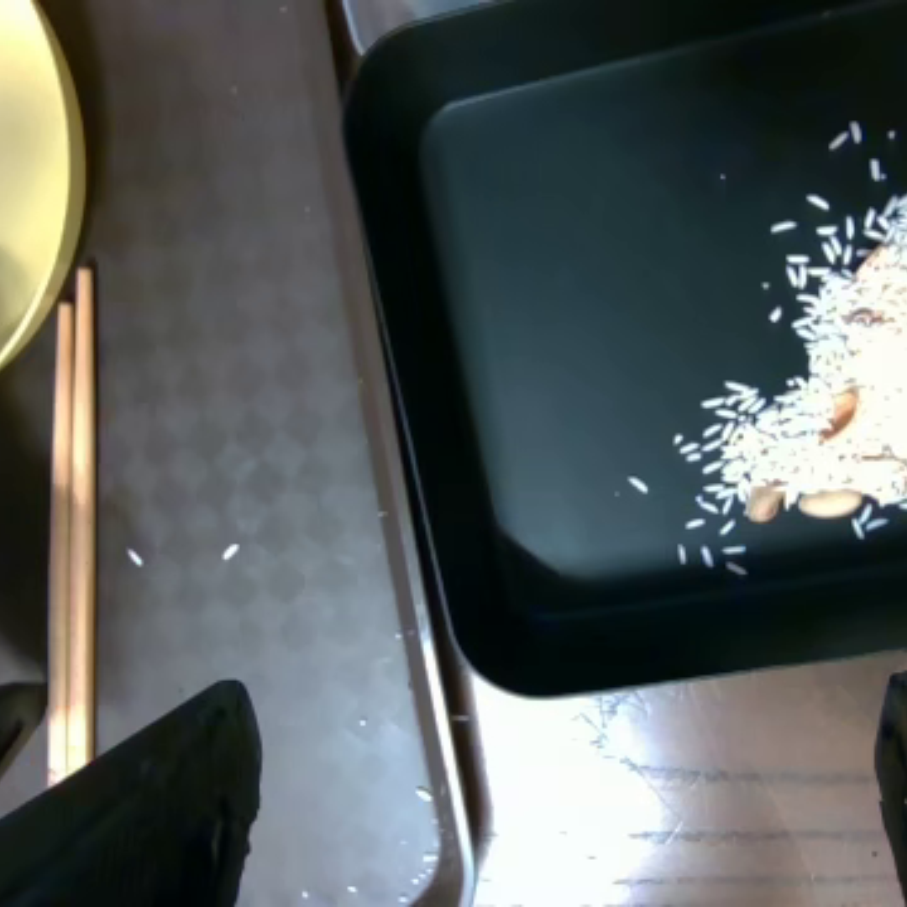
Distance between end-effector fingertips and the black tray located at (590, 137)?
19.8 centimetres

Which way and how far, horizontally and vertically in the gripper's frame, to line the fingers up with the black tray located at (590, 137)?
right 1.1 centimetres; up 5.5 centimetres

